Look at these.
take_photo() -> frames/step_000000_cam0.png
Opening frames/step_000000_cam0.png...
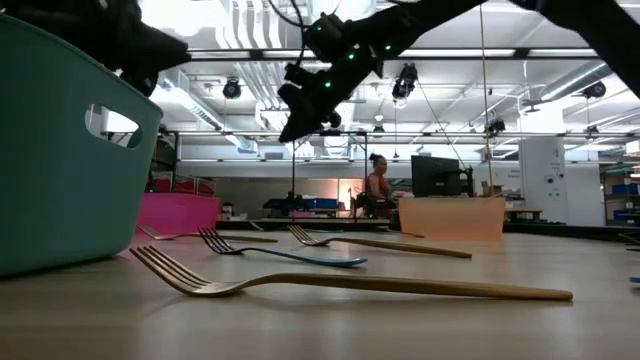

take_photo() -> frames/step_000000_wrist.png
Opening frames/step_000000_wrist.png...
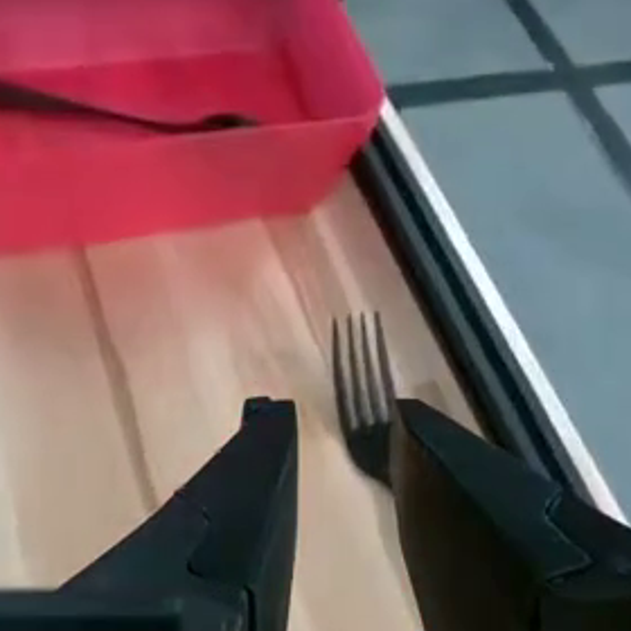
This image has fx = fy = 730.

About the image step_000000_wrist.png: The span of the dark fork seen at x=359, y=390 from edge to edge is 1.0 inches.
